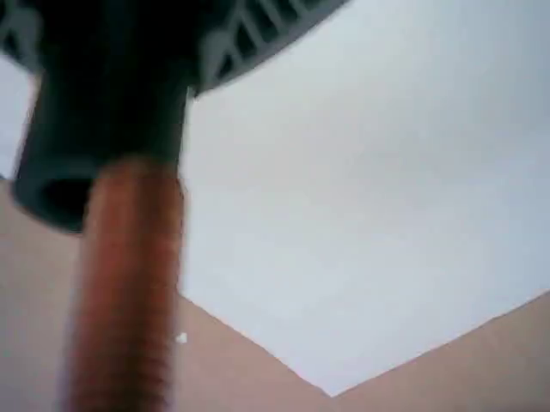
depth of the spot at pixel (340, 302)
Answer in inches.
I'd say 11.8 inches.
